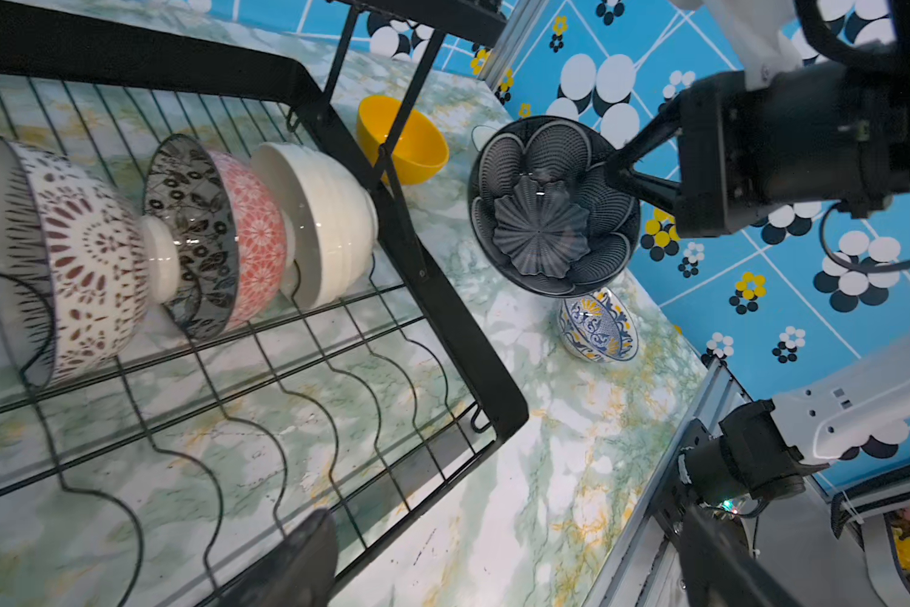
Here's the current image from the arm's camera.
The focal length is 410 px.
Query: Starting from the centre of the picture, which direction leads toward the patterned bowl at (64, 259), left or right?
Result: left
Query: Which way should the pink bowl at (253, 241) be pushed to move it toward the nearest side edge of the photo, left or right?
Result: left
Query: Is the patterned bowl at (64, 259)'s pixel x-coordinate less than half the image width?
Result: yes
